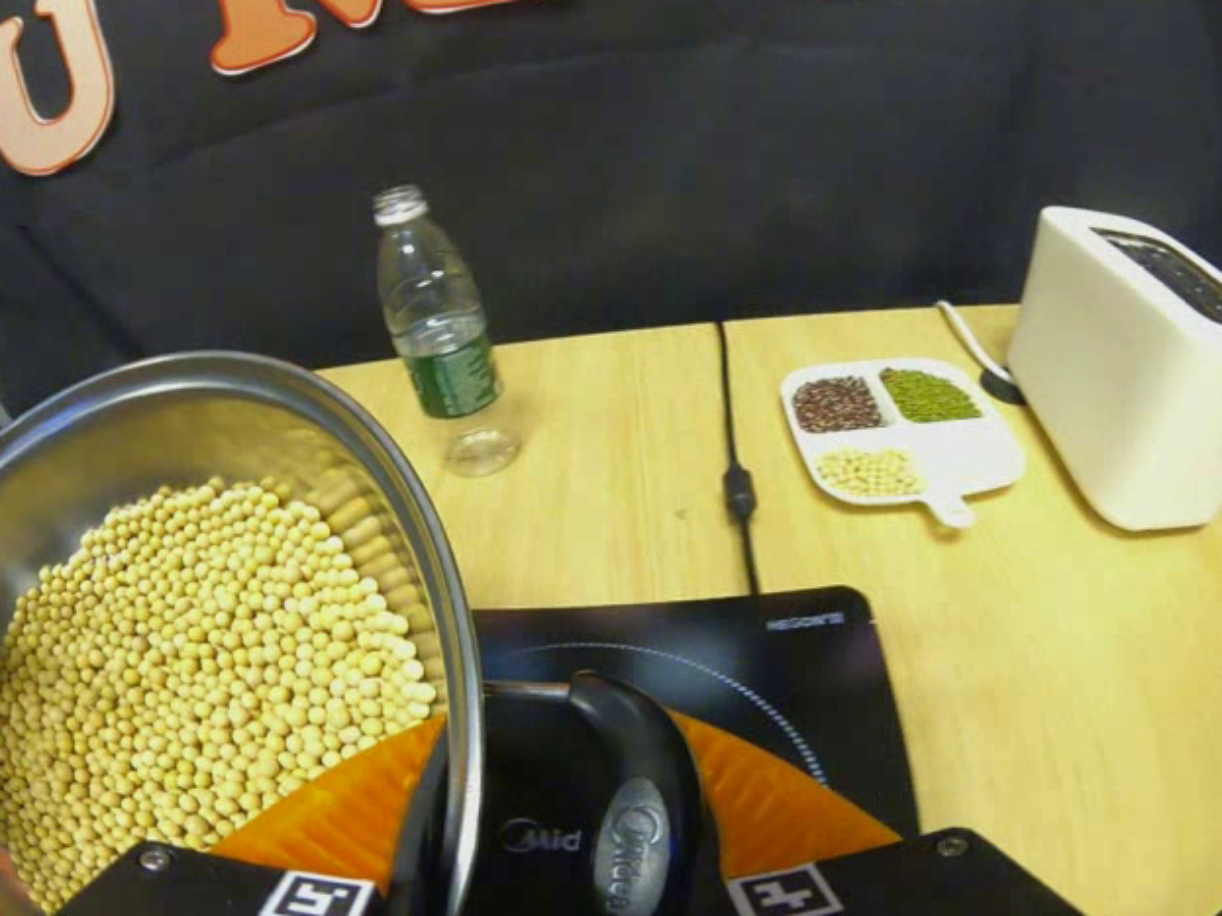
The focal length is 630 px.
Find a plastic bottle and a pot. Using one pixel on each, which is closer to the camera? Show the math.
Plastic bottle: pixel (442, 332), depth ≈ 39.2 cm
Pot: pixel (128, 430), depth ≈ 20.7 cm
Depths: 20.7 < 39.2
Answer: pot
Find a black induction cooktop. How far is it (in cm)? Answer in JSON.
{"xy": [795, 665], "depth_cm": 23.6}
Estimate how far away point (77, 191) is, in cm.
52.9
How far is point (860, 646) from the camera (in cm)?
23.4
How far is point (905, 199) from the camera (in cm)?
51.2
